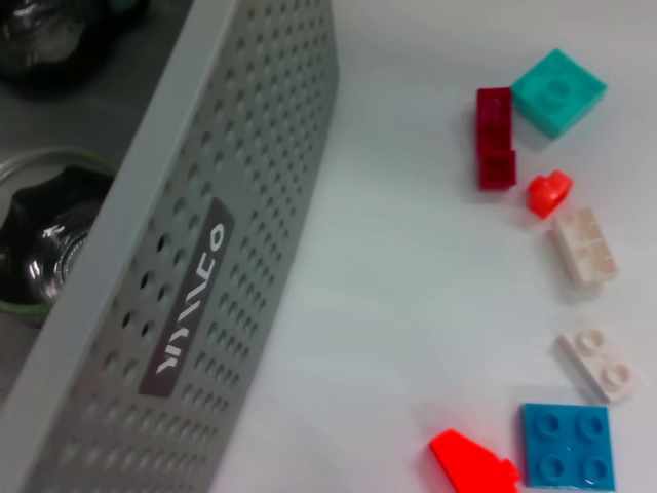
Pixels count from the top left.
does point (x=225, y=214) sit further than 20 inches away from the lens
no
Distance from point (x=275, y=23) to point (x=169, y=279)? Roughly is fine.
4 inches
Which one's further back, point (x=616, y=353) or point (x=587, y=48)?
point (x=587, y=48)
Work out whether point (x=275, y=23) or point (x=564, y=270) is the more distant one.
point (x=564, y=270)
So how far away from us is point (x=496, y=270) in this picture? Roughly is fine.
11 inches
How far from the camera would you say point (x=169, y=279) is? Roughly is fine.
6 inches
